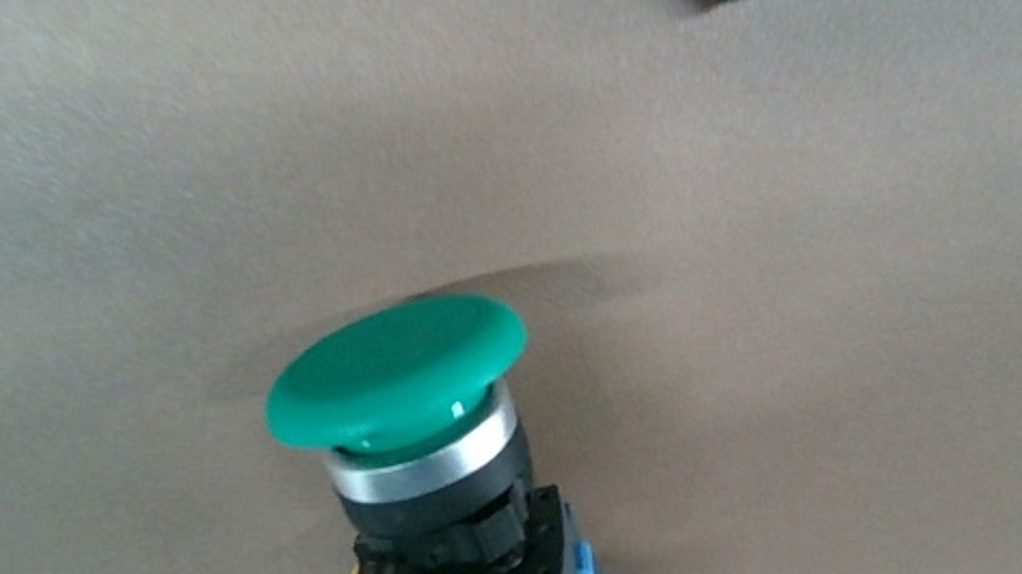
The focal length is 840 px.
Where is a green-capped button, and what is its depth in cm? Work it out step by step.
Location: (385, 383)
Endpoints: (277, 438), (519, 317)
Span in the image = √((519 − 277)² + (438 − 317)²) = 271 px
True span ≈ 4.0 cm
Depth = focal length × true span / span in the image = 840 × 4.0 / 271 = 12.4 cm
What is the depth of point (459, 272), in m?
0.14
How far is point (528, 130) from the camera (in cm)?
13.8
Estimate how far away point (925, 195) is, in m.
0.15
